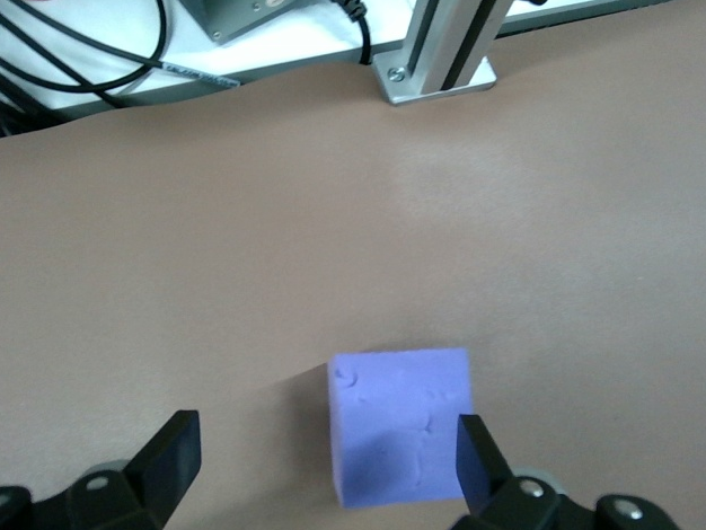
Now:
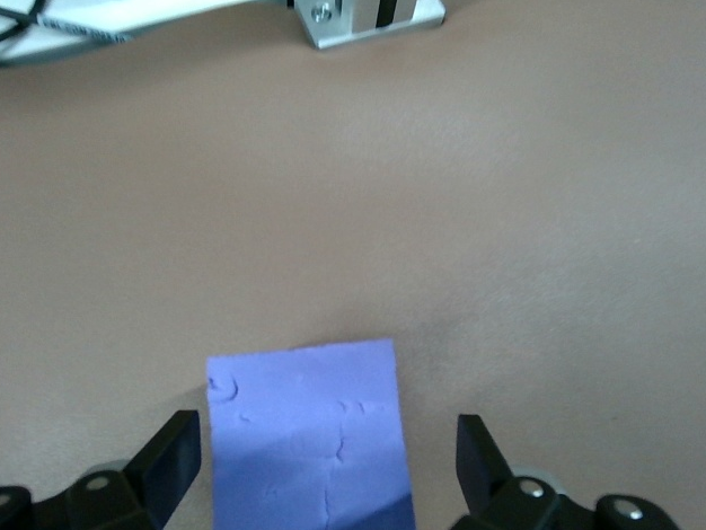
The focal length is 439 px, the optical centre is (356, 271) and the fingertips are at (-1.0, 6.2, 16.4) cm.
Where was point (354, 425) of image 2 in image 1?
[440, 408]
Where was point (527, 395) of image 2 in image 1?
[548, 396]
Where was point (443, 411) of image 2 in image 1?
[485, 405]
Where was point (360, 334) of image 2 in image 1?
[422, 340]
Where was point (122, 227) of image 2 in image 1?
[232, 242]
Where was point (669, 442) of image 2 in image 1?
[657, 438]
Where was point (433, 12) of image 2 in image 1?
[487, 79]
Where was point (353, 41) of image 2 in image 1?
[421, 98]
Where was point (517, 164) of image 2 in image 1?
[548, 209]
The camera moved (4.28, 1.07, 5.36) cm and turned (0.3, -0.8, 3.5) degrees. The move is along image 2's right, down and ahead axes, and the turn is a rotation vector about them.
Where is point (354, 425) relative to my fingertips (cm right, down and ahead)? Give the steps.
Same point in image 1: (440, 408)
Lens distortion: small
With the camera's turn undone = (440, 408) rotated by (-0.3, 0.8, -3.5) degrees = (455, 405)
Shift in x = 455 - 354 = 101 px
Pixels from centre = 455 - 356 = 99 px
Depth = (focal length * move right - pixels from centre * move ahead) / shift = (439 * 4.28 - 99 * 5.36) / 101 = (1878.92 - 530.64) / 101 = 1348.28 / 101 = 13.3 cm
Right of the camera = (x - centre x) * depth / focal length = (354 - 356) * 13.3 / 439 = -0.1 cm
Down from the camera = (y - centre y) * depth / focal length = (425 - 271) * 13.3 / 439 = 4.7 cm
Offset = (right, down, depth) - fingertips = (-0.1, 4.7, 13.3) - (-1.0, 6.2, 16.4) = (0.9, -1.5, -3.1) cm
Between the fingers? maybe
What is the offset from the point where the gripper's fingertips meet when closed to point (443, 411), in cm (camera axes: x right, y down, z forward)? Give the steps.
Same point in image 1: (485, 405)
Lens distortion: small
With the camera's turn undone = (485, 405) rotated by (-0.3, 0.8, -3.5) degrees = (500, 400)
Shift in x = 500 - 443 = 57 px
Pixels from centre = 500 - 356 = 144 px
Depth = (focal length * move right - pixels from centre * move ahead) / shift = (439 * 4.28 - 144 * 5.36) / 57 = (1878.92 - 771.84) / 57 = 1107.08 / 57 = 19.4 cm
Right of the camera = (x - centre x) * depth / focal length = (443 - 356) * 19.4 / 439 = 3.8 cm
Down from the camera = (y - centre y) * depth / focal length = (411 - 271) * 19.4 / 439 = 6.2 cm
Offset = (right, down, depth) - fingertips = (3.8, 6.2, 19.4) - (-1.0, 6.2, 16.4) = (4.8, 0.0, 3.0) cm
Between the fingers? no
